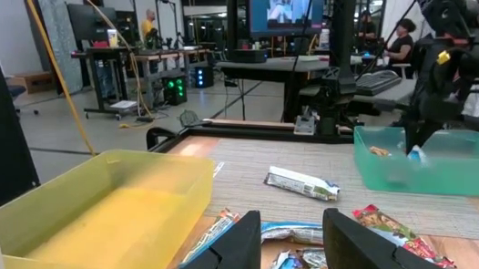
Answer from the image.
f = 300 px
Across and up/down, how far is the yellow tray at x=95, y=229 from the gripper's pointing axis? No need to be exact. You'd move 9 inches to the left and 6 inches down.
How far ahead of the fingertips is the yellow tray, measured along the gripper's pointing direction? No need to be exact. Roughly 10 inches.
